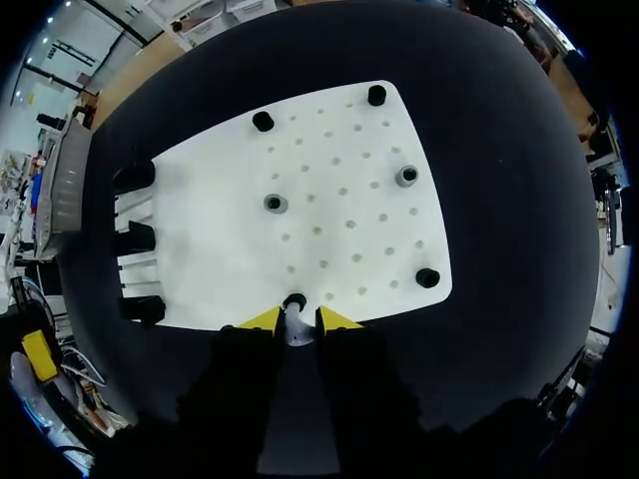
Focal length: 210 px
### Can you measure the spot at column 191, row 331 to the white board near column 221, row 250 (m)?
0.084 meters or so.

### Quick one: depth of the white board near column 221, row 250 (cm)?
The depth is 13.7 centimeters.

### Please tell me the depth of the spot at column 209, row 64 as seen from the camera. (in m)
It's 0.159 meters away.

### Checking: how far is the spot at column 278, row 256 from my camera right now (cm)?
The spot at column 278, row 256 sits about 13.0 centimeters away.

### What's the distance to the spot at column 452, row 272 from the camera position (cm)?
11.3 centimeters or so.

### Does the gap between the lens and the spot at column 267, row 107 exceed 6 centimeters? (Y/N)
Y

